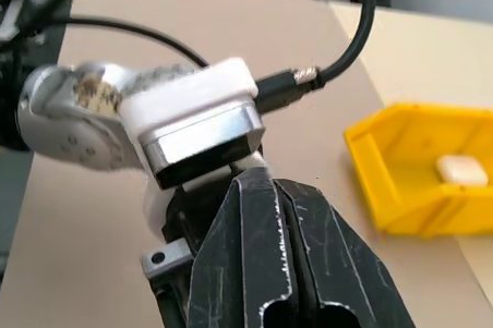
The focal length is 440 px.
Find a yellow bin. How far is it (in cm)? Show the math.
Pixel: (395, 145)
Edges: (460, 108), (460, 233)
Apparent span = 233 - 108 = 125 px
Actual span ≈ 12.3 cm
Distance = focal length * actual span / apparent span = 440 * 12.3 / 125 = 43.3 cm
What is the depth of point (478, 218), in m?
0.382
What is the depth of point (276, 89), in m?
0.176
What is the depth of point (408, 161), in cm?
46.1
